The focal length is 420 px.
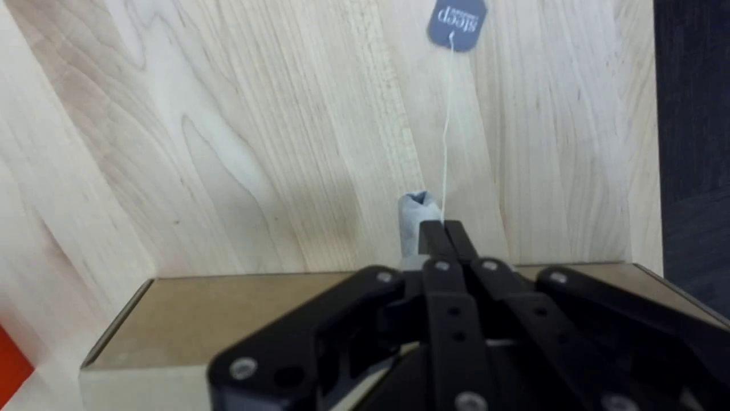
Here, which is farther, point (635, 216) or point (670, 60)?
point (670, 60)

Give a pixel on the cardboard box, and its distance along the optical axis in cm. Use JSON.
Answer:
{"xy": [217, 319], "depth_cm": 21.3}

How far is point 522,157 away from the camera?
0.841 feet

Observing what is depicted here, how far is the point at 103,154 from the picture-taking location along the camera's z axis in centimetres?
22.4

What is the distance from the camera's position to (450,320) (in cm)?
9.5

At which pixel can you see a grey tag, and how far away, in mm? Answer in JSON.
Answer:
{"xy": [458, 25], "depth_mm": 225}

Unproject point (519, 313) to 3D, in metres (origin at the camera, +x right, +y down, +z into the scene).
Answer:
(0.035, 0.025, 0.098)

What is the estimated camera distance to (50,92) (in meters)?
0.210

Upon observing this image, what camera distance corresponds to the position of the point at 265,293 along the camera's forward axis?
23.9 cm

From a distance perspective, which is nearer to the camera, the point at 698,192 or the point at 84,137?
the point at 84,137

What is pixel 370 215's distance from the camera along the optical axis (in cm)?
25.6

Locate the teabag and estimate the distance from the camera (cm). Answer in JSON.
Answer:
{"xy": [412, 219], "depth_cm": 18.0}

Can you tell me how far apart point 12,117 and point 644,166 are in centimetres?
36.2

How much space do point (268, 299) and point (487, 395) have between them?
0.181m

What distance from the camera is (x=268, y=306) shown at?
22.6 cm

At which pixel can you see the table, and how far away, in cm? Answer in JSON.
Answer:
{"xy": [256, 143], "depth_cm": 23.2}

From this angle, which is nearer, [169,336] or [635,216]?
[169,336]

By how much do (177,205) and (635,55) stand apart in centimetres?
27.8

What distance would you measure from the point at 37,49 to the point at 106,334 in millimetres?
142

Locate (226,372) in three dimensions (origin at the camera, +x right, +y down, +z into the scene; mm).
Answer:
(-28, 33, 83)

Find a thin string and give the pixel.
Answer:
[444, 137]

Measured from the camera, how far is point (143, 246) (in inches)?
9.58
